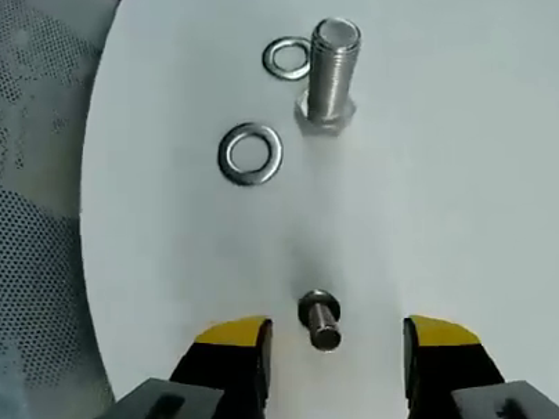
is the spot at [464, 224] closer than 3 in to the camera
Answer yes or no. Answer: no
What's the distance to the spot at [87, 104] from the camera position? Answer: about 8.0 in
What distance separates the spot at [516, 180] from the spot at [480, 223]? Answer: about 1.8 in
